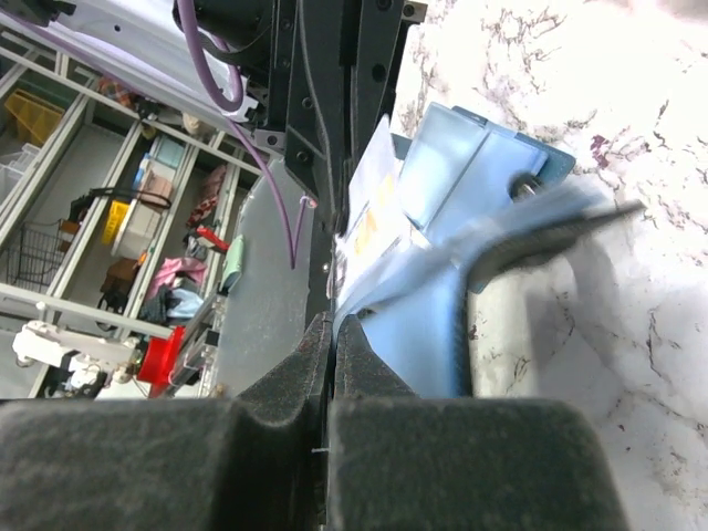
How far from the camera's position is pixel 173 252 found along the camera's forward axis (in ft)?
8.228

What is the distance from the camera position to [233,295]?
0.878 metres

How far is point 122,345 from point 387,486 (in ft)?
3.998

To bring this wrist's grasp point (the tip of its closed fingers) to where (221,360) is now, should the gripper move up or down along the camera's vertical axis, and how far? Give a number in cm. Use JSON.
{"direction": "down", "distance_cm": 14.9}

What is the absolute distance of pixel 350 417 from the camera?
33 millimetres

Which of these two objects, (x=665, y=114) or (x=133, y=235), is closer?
(x=665, y=114)

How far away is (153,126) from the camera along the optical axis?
101.84 inches

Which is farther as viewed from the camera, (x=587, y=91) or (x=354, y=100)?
(x=587, y=91)

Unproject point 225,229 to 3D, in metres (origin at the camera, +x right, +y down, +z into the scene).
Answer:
(-0.792, -0.234, 2.593)

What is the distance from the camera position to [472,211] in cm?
30.5

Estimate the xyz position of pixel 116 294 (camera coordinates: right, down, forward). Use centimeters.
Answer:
(-125.9, 13.7, 225.1)

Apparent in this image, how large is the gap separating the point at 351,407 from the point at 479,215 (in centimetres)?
28.2

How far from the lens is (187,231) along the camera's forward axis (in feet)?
9.063

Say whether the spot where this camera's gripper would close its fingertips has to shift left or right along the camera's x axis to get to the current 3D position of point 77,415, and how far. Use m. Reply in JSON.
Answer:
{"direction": "left", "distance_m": 0.016}

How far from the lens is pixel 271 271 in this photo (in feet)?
2.342

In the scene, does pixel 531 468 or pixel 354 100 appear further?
pixel 354 100

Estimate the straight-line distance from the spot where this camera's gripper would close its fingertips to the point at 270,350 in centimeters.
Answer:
47.0

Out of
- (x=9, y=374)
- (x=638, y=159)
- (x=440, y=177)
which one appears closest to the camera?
(x=638, y=159)

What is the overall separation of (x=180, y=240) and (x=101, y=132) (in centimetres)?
80.1

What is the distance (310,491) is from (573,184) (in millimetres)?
242

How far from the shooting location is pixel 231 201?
9.028ft

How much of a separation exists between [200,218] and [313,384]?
2.964m

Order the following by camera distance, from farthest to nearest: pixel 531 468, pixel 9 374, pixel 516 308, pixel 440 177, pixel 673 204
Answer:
pixel 9 374, pixel 440 177, pixel 516 308, pixel 673 204, pixel 531 468

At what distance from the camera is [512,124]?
0.320m

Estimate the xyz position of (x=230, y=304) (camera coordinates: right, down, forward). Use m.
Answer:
(-0.259, 0.074, 0.883)

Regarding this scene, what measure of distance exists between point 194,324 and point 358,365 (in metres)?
0.988

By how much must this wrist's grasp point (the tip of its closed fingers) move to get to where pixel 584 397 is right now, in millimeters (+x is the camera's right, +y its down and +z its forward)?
(115, 42, 57)
